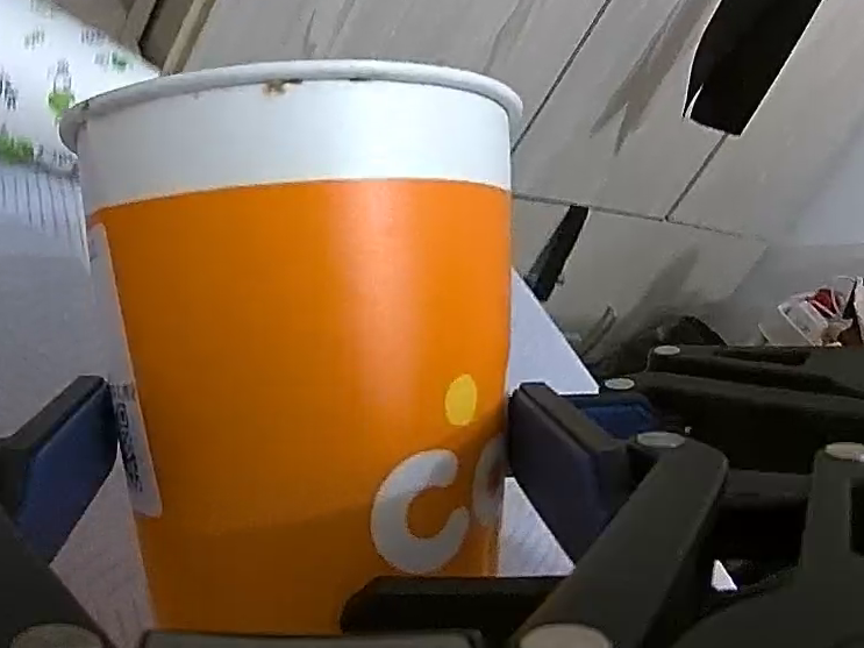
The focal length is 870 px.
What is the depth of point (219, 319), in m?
0.12
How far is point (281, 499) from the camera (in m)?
0.12
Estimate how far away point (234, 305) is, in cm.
11.5
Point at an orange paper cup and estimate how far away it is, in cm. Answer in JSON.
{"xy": [297, 234], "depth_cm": 11.4}
